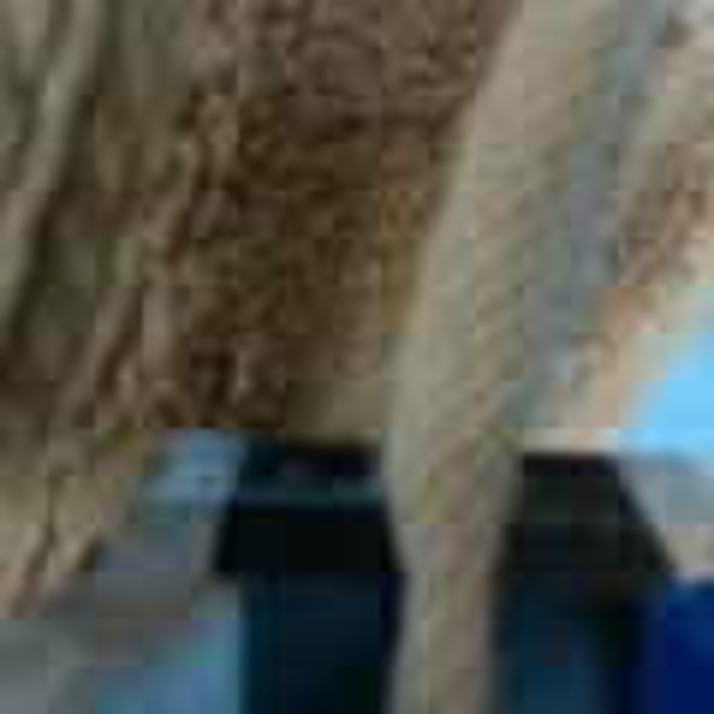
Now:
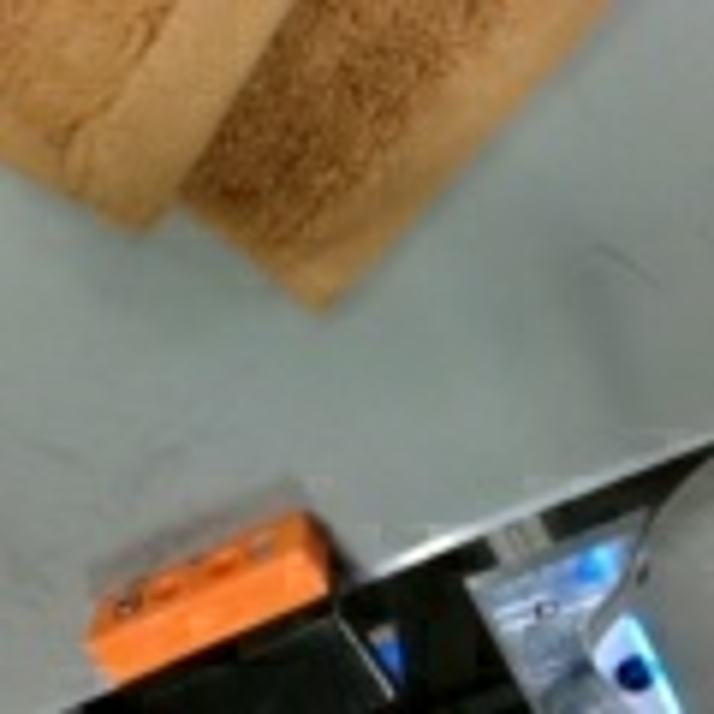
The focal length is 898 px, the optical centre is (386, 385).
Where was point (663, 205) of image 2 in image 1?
out of view
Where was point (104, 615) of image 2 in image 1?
out of view
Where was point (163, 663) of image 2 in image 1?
out of view
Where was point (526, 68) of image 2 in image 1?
out of view
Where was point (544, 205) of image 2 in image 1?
out of view
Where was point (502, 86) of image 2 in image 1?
out of view
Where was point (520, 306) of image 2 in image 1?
out of view
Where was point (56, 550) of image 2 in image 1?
out of view
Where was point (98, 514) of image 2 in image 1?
out of view
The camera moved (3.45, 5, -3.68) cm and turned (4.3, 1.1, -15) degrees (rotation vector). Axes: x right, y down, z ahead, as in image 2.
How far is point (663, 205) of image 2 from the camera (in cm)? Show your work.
Match in image 1: out of view, so can't triangulate
Depth ≈ 18.3 cm
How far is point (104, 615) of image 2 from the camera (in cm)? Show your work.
Match in image 1: out of view, so can't triangulate
Depth ≈ 21.7 cm
